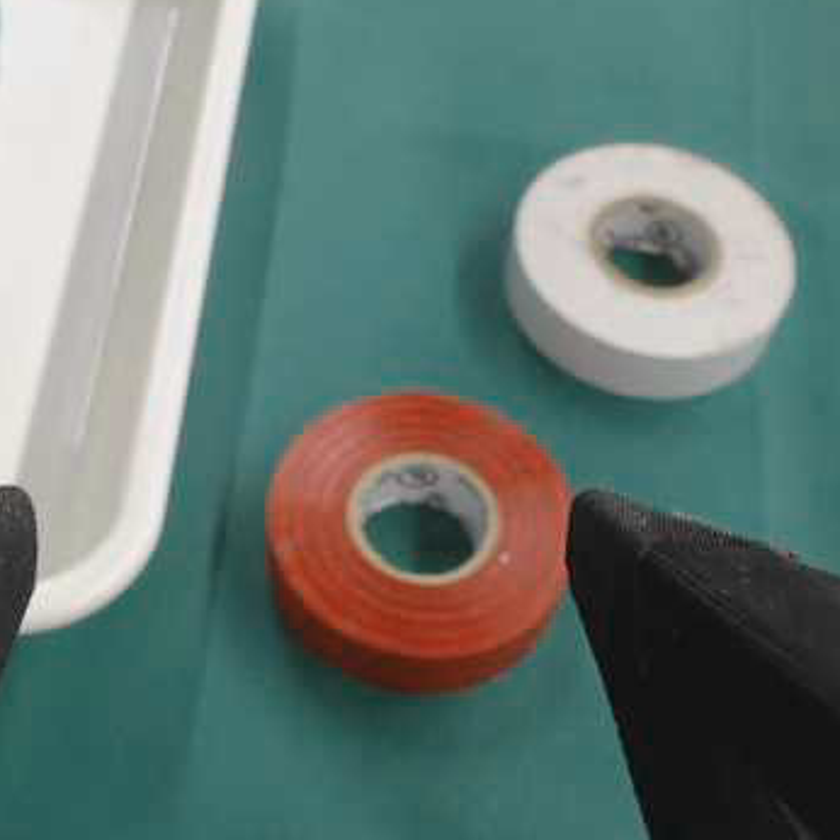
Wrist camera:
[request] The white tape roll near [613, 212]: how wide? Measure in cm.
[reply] Approx. 7.5 centimetres
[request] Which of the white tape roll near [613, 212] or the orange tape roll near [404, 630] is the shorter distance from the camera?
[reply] The orange tape roll
